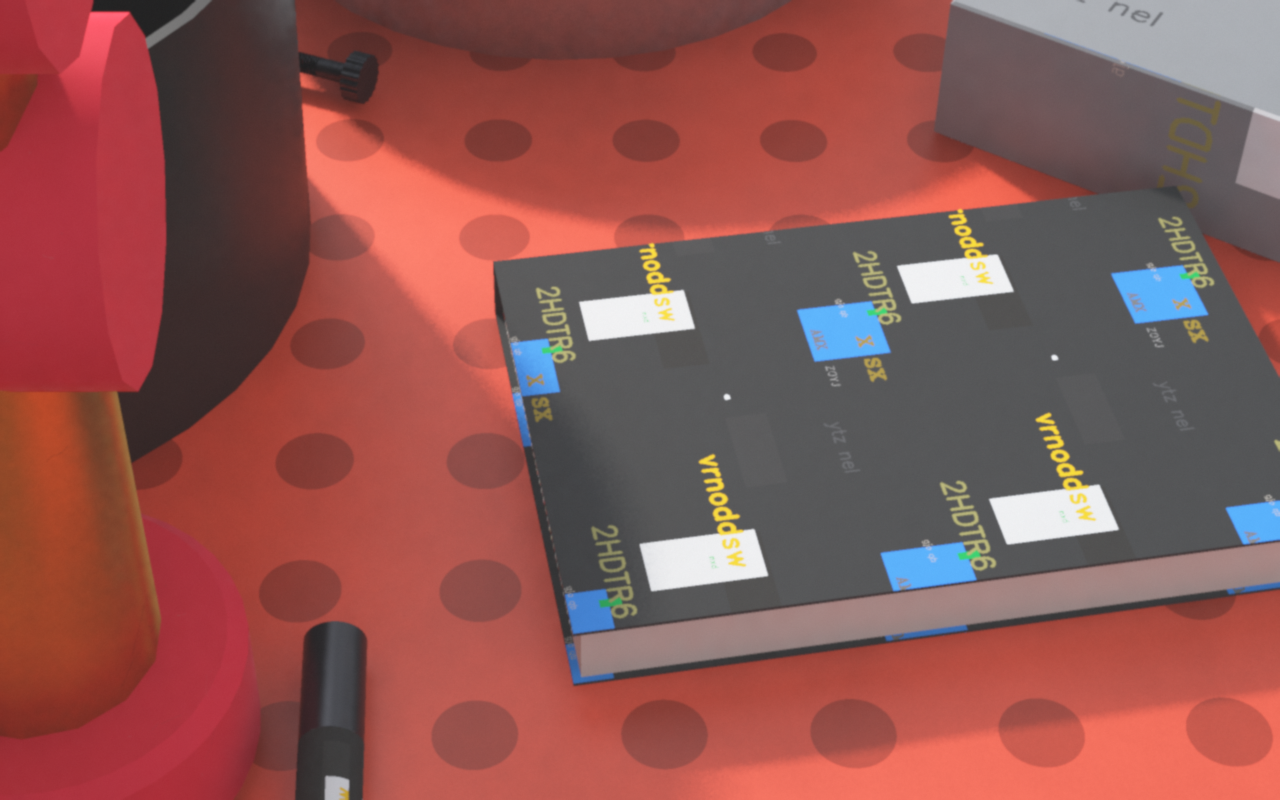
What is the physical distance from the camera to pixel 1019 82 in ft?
2.134

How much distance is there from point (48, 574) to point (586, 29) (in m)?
0.288

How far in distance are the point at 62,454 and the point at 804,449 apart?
0.194 meters

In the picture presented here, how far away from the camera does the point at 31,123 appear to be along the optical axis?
0.383 metres

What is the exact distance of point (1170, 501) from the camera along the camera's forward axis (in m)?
0.553

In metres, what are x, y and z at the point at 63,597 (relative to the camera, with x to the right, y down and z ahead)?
(-0.110, 0.038, 0.455)

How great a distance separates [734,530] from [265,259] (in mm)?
139

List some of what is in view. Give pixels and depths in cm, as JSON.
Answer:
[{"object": "battery", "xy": [332, 713], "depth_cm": 51.0}]

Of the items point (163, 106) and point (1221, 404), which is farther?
point (1221, 404)

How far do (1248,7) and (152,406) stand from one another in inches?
12.26

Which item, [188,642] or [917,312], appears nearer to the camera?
[188,642]

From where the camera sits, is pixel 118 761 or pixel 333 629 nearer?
pixel 118 761

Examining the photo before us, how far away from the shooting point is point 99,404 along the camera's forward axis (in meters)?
0.439

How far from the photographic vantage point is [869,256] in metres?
0.612

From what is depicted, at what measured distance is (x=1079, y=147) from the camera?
0.653 m

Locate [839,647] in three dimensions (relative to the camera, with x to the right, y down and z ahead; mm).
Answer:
(45, 56, 543)

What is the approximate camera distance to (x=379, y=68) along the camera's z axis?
69.6cm

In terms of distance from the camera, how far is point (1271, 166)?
2.042 ft
